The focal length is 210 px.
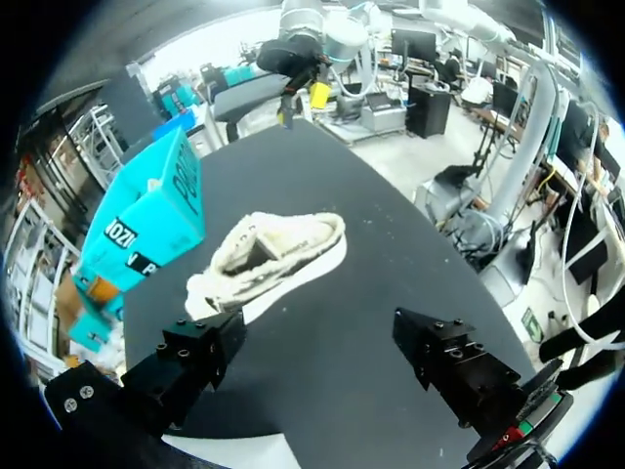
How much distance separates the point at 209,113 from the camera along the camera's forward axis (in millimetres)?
1306

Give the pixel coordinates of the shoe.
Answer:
(269,258)

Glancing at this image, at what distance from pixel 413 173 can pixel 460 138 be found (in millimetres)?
1200

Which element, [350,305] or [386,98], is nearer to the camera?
[350,305]

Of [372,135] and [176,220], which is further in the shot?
[372,135]

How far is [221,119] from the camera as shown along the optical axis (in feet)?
3.282

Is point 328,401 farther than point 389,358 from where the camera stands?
No

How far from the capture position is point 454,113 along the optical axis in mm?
2272

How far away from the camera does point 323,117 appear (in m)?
2.140

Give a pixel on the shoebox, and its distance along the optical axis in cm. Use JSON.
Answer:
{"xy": [147, 220], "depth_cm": 26.8}

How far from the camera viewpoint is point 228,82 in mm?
1776

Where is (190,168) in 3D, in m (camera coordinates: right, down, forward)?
(-0.342, -0.193, 0.453)

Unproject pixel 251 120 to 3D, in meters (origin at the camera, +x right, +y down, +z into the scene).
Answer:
(-0.952, -1.700, 2.467)

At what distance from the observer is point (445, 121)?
68.77 inches

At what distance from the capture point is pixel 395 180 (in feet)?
4.854

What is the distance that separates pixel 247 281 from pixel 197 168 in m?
0.499

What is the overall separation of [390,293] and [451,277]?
106 millimetres

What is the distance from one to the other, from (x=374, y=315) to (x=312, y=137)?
51.1 cm

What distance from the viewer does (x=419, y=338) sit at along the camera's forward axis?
7.4cm
